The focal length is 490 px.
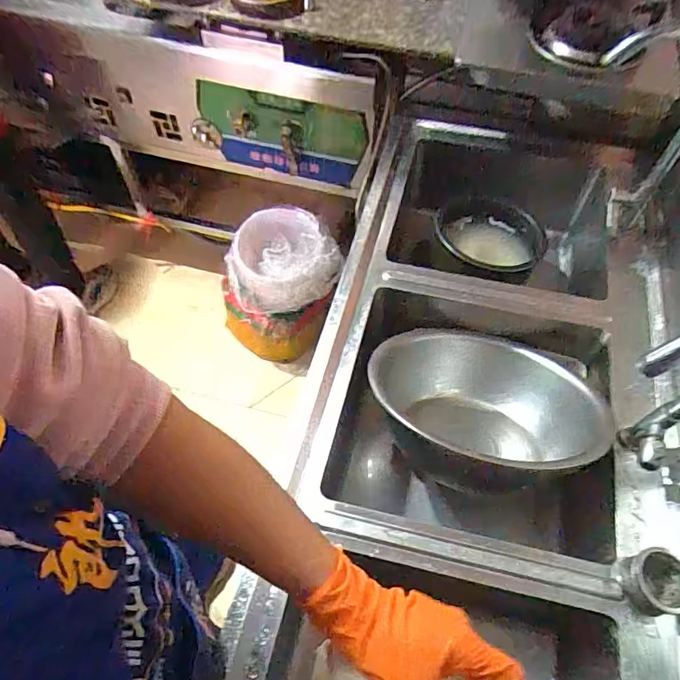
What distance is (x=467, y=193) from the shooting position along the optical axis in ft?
4.357

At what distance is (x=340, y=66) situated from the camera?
1.227 m

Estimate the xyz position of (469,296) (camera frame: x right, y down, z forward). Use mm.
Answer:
(238, -75, 901)

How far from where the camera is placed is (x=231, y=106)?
138.0 cm

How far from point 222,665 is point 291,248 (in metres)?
1.182

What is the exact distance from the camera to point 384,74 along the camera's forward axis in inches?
47.54

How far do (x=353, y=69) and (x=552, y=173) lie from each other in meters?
0.531

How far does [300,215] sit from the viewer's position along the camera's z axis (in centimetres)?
158.5

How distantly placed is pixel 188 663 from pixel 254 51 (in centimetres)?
128.3

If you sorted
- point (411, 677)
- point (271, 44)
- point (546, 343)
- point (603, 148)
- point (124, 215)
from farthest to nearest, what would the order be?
point (124, 215)
point (271, 44)
point (603, 148)
point (546, 343)
point (411, 677)

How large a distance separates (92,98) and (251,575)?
5.102ft

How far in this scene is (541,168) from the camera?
47.60 inches

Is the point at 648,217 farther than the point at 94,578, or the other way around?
the point at 648,217

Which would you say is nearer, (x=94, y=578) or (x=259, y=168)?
(x=94, y=578)

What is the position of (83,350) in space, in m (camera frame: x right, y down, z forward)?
(-0.149, 0.007, 0.293)

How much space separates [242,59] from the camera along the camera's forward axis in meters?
1.275

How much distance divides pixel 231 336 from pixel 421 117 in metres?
1.086

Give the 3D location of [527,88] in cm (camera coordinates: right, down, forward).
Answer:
(39.0, -51.4, 106.7)

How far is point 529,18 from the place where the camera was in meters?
1.143

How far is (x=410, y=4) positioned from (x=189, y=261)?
4.238 ft

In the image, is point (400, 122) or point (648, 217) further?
point (400, 122)

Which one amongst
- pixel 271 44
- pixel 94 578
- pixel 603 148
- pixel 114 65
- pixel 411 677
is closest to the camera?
pixel 94 578

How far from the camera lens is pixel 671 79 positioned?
0.970 m
